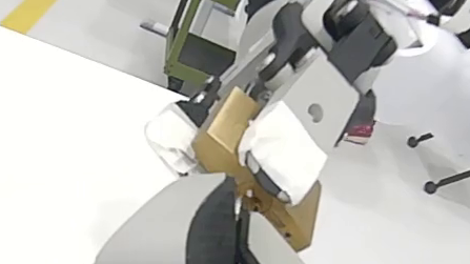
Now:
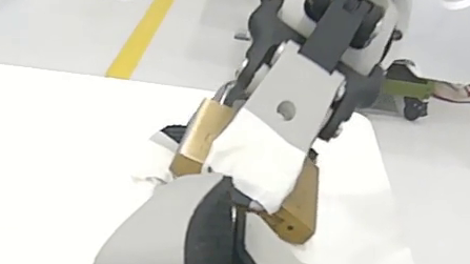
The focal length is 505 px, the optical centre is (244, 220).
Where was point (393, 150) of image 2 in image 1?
hidden
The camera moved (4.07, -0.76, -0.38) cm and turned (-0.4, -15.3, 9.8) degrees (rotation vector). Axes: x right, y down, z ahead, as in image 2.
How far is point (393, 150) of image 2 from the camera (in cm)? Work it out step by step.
Match in image 1: hidden, so can't triangulate
Depth ≈ 186.3 cm
